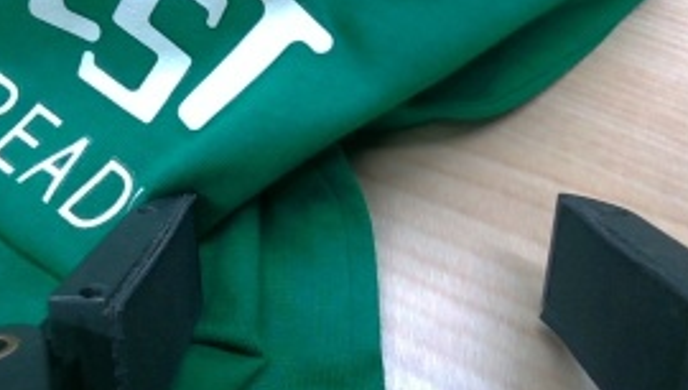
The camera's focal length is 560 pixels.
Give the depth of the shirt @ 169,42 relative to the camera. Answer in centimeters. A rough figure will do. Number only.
10

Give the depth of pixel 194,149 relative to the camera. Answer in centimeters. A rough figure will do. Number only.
9

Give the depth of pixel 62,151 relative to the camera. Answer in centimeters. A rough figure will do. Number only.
10

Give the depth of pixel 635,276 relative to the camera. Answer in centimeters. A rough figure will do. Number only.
7

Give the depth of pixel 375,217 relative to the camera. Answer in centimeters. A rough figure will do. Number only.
11

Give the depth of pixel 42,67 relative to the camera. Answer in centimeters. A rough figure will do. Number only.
10

